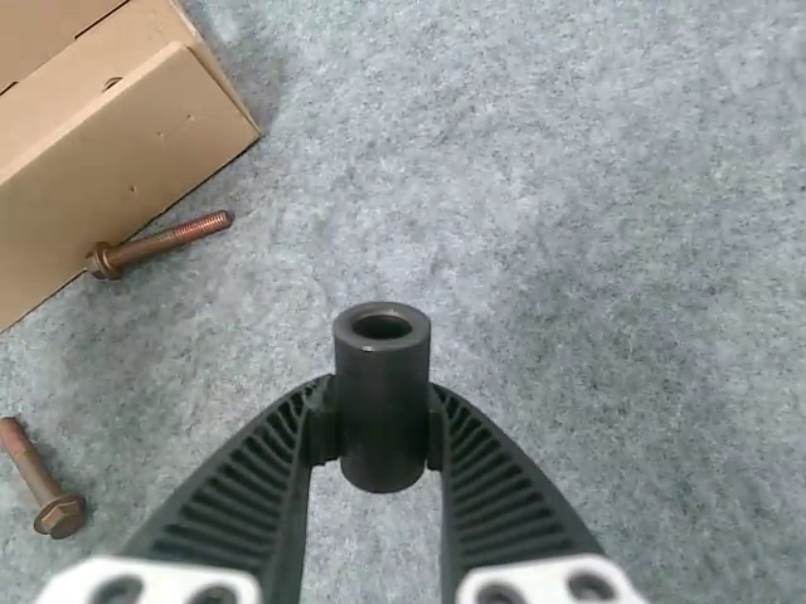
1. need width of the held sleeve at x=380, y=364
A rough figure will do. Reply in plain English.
The span of the held sleeve at x=380, y=364 from edge to edge is 2 centimeters.
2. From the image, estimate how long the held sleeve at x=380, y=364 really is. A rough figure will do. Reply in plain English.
The longest measurement of the held sleeve at x=380, y=364 is around 4 centimeters.
